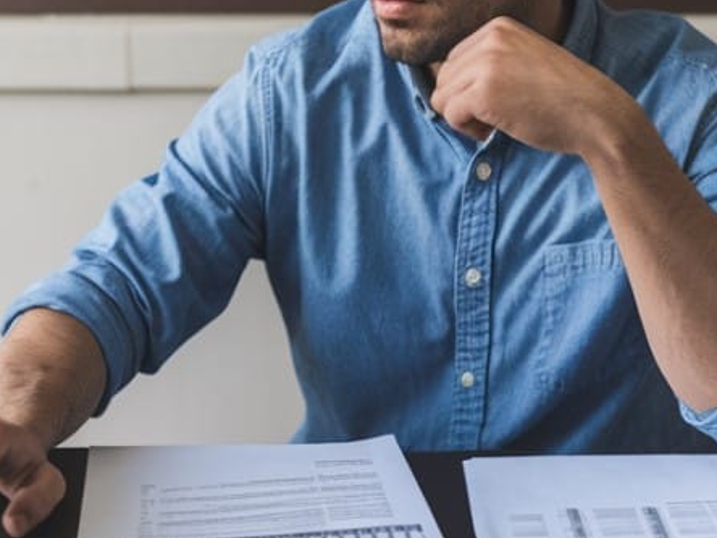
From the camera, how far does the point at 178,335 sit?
5.02 ft

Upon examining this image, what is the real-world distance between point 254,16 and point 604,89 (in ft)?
3.79

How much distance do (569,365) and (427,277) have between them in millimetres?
164

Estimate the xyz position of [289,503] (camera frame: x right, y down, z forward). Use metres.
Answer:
(-0.05, 0.17, 1.15)

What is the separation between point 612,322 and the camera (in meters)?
1.46

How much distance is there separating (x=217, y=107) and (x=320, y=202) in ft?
0.48

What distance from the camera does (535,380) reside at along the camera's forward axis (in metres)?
1.49

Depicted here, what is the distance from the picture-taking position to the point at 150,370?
151 centimetres

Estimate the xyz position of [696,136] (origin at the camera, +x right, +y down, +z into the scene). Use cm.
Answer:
(32, -13, 148)

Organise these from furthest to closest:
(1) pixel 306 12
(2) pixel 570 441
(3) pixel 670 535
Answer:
(1) pixel 306 12 → (2) pixel 570 441 → (3) pixel 670 535

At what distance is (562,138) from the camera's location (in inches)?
49.3

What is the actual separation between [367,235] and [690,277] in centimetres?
41

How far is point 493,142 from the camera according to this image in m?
1.50

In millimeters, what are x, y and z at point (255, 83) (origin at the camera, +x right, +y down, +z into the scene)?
(-103, -188, 1581)

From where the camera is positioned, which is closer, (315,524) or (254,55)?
(315,524)

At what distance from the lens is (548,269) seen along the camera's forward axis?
1.49m

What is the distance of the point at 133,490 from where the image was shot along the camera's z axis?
3.90 ft

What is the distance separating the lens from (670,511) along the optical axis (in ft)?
3.70

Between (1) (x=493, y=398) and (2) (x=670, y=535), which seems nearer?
(2) (x=670, y=535)

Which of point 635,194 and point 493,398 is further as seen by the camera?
point 493,398

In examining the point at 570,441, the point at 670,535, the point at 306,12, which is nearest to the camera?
the point at 670,535

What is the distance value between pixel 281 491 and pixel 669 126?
1.84 feet

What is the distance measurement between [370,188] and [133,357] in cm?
29
